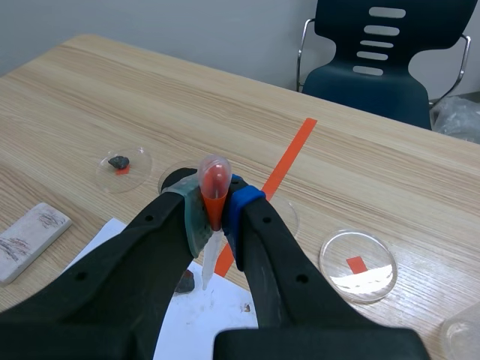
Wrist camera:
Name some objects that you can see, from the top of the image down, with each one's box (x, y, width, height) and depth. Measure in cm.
1. dark blue chair: [296, 0, 181, 129]; 99.1 cm
2. clear plastic bag: [433, 97, 47, 46]; 138.5 cm
3. orange tape strip: [214, 118, 102, 159]; 37.1 cm
4. clear petri dish: [96, 146, 56, 47]; 45.8 cm
5. black rock: [108, 155, 22, 15]; 45.7 cm
6. clear petri dish: [158, 160, 42, 34]; 47.2 cm
7. orange tape strip: [115, 164, 15, 12]; 46.8 cm
8. clear petri dish: [269, 194, 30, 44]; 41.5 cm
9. white eraser block: [0, 203, 71, 83]; 37.8 cm
10. white paper sheet: [66, 219, 191, 141]; 32.8 cm
11. clear petri dish: [319, 230, 79, 73]; 35.9 cm
12. orange tape strip: [346, 256, 22, 18]; 36.1 cm
13. black rock: [175, 270, 20, 24]; 34.4 cm

